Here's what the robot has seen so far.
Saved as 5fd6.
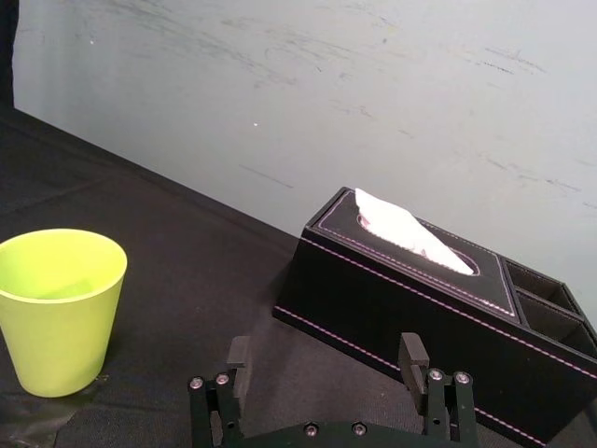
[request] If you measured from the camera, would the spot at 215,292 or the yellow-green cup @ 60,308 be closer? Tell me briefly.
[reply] It looks like the yellow-green cup @ 60,308 is nearer.
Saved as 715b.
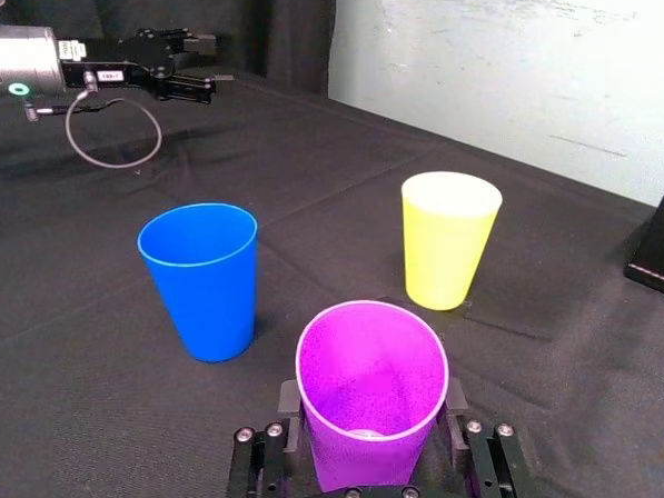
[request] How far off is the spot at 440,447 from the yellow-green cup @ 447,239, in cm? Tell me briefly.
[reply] Close to 11.8 centimeters.
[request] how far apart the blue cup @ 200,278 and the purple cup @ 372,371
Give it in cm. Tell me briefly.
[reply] roughly 9.7 centimeters
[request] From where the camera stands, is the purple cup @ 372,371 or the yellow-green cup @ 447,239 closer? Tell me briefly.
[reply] It's the purple cup.
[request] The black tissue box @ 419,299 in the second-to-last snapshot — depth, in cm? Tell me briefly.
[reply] It's about 27.3 centimeters away.
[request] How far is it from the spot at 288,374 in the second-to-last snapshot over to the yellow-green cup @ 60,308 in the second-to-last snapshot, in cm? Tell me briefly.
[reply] 16.7 centimeters
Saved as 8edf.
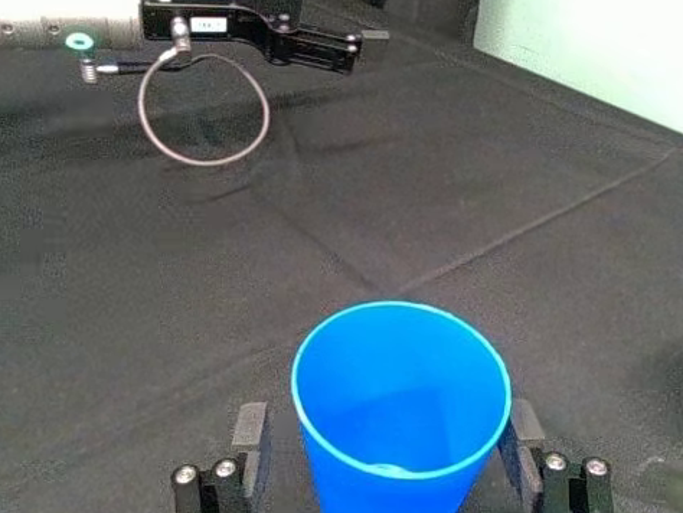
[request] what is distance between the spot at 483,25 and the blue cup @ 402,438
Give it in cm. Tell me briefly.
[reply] I'd say 90.9 centimeters.
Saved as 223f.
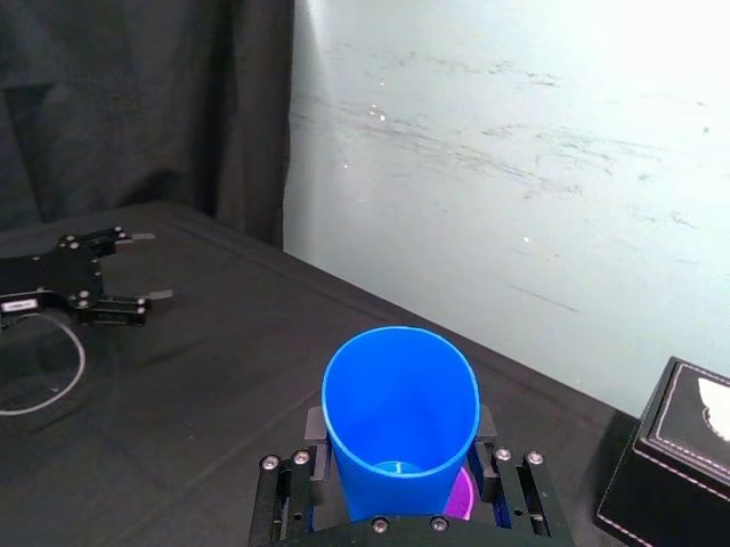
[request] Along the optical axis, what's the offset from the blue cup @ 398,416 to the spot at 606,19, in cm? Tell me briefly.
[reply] I'd say 36.5 centimeters.
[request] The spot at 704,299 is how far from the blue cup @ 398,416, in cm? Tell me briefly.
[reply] It comes to 58.8 centimeters.
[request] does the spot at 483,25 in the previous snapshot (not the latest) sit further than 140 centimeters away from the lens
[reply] no
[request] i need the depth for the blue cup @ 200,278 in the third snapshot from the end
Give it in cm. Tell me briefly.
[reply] Somewhere near 22.1 centimeters.
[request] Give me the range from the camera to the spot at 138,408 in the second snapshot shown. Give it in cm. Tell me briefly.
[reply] Around 24.2 centimeters.
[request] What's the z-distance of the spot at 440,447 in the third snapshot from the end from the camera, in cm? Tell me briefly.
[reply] 22.3 centimeters.
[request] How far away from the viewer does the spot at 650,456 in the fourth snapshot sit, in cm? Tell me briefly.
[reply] The camera is 29.7 centimeters from the spot at 650,456 in the fourth snapshot.
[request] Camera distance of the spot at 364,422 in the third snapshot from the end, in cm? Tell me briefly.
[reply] About 20.8 centimeters.
